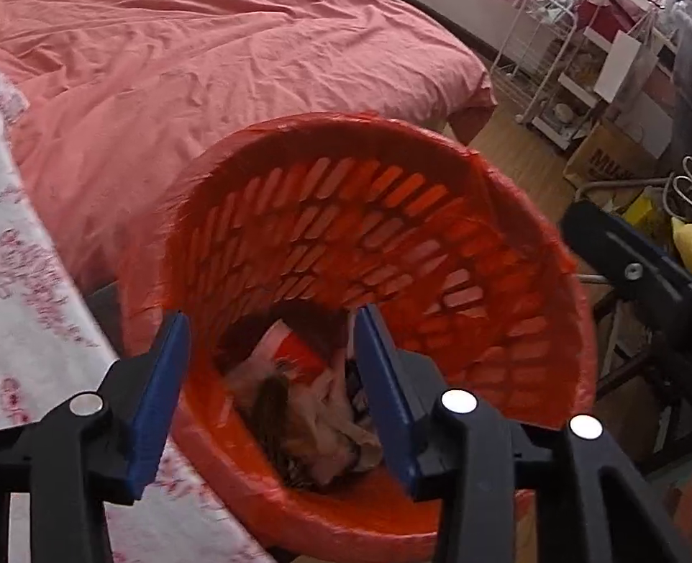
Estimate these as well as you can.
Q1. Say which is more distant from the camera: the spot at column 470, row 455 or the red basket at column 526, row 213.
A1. red basket at column 526, row 213

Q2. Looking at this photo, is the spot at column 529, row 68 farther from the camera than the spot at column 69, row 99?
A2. Yes

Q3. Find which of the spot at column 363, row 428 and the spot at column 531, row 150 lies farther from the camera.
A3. spot at column 531, row 150

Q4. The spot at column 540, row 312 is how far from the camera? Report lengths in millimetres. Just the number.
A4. 299

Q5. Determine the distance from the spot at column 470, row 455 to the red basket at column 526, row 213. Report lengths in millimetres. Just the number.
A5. 266

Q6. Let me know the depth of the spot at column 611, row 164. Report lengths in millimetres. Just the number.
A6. 1548

